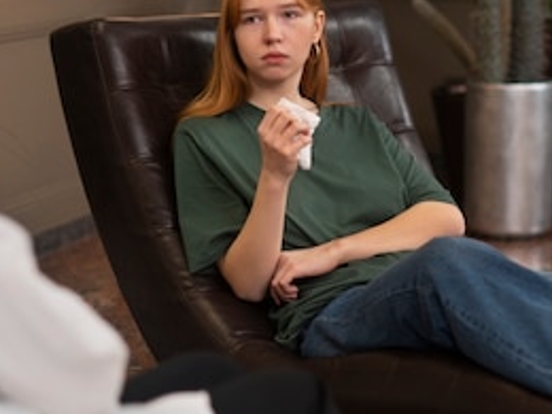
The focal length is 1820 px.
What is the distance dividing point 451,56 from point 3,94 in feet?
6.98

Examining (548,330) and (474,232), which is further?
(474,232)

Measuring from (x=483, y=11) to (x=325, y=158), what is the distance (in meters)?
2.55

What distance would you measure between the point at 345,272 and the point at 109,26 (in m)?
0.65

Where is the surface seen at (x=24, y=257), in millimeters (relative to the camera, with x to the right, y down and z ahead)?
(-214, 43, 1554)

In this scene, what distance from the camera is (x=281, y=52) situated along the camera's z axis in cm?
306

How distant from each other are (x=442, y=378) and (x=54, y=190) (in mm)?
2934

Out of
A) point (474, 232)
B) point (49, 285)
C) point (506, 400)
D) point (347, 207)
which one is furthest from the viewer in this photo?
point (474, 232)

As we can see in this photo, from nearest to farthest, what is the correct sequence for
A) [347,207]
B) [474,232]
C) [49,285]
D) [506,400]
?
1. [49,285]
2. [506,400]
3. [347,207]
4. [474,232]

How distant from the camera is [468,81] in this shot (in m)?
5.68

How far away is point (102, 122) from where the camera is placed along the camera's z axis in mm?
3156

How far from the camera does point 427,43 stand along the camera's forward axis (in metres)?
6.71

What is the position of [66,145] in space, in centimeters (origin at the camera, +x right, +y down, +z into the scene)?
(-63, -19, 553)

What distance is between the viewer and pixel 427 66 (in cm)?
674

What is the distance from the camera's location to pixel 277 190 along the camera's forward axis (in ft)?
9.24

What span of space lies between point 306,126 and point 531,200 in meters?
2.92

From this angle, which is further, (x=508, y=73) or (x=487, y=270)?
(x=508, y=73)

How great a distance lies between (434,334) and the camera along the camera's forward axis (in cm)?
270

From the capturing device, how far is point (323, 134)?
3186 millimetres

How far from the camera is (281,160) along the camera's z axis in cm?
277

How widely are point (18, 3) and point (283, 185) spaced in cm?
248

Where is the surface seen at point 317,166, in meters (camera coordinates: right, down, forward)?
(0.07, -0.07, 3.14)

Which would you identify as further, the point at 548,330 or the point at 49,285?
the point at 548,330
